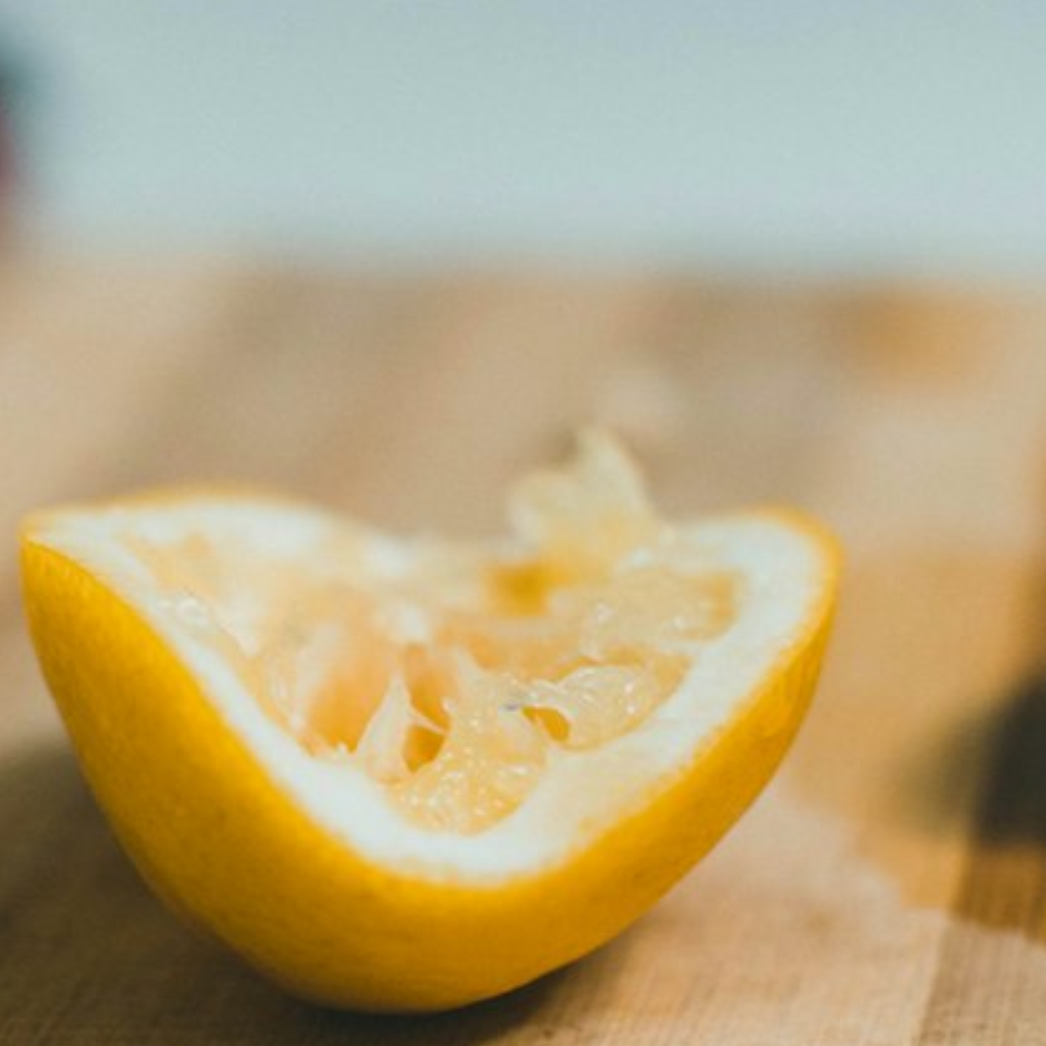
What is the depth value of the spot at pixel [1001, 966]? Tell me briefly. -> 0.374m or so.
i need the depth for the squeezed lemon wedge at pixel [421, 717]
Answer in a sentence. -> It's about 0.374m away.
Give me the depth of the spot at pixel [489, 888]. Tell me briefly. -> Roughly 0.345m.
I'm checking: the spot at pixel [848, 433] further than 0.38m from the camera? -> Yep.
how far apart the squeezed lemon wedge at pixel [421, 717] and the spot at pixel [1001, 966]
Tell me briefly. -> Looks like 0.051m.
What distance is there between the spot at pixel [848, 433] and the spot at pixel [11, 421]? Tell me briefly. -> Around 0.088m.
